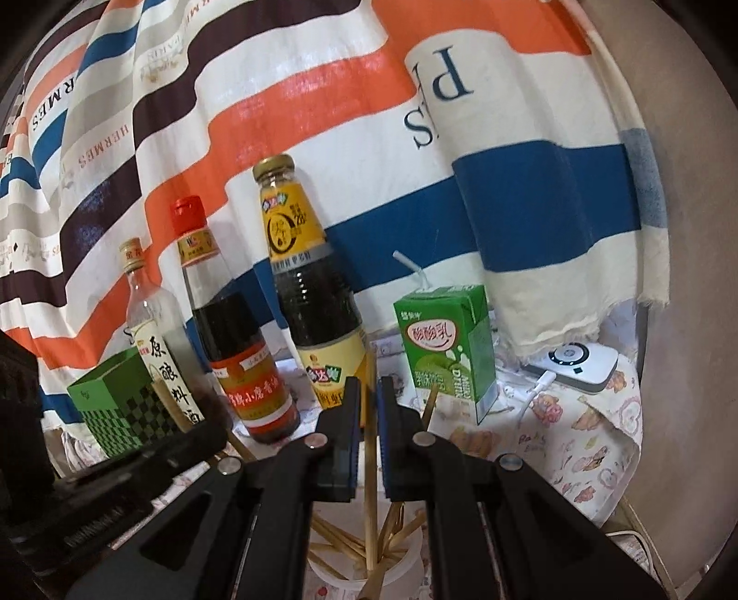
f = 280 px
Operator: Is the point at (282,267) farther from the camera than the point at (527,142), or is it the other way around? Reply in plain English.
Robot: In this photo, of the point at (282,267) and the point at (527,142), the more distant one is the point at (282,267).
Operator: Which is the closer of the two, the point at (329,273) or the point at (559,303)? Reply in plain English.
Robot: The point at (329,273) and the point at (559,303) differ in depth, and the closer of them is the point at (559,303).
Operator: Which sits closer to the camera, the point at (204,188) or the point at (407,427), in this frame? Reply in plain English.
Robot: Out of the point at (204,188) and the point at (407,427), closest to the camera is the point at (407,427).
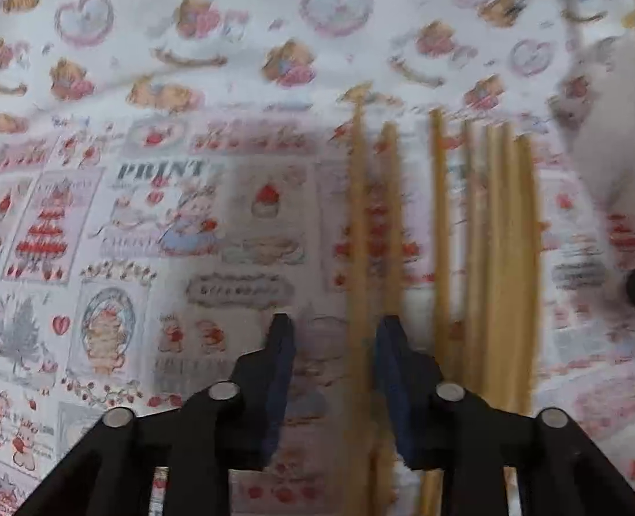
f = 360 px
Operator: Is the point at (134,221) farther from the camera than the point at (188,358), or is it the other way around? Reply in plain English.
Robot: In this photo, of the point at (134,221) and the point at (188,358), the more distant one is the point at (134,221).
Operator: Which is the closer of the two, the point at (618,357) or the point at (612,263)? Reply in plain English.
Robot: The point at (618,357) and the point at (612,263) differ in depth, and the closer of them is the point at (618,357).
